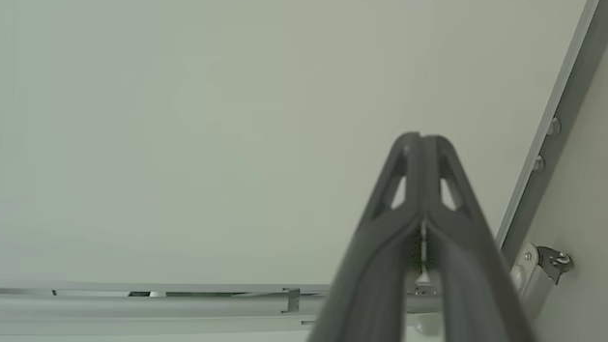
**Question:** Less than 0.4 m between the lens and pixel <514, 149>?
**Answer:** No

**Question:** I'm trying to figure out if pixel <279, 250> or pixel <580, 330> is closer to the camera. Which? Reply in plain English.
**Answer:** Pixel <580, 330> is nearer the lens.

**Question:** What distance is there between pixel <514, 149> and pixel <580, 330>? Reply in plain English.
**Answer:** Around 0.324 m.

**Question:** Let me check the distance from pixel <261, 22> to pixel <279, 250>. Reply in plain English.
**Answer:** Around 0.461 m, point to point.

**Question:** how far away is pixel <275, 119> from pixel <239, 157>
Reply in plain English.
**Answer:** Straight line: 0.098 m.

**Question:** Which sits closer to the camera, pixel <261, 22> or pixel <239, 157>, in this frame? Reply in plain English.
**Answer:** Pretty sure it's pixel <261, 22>.

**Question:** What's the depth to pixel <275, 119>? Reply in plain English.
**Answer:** Somewhere near 0.783 m.

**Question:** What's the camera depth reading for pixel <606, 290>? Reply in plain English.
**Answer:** I'd say 0.690 m.

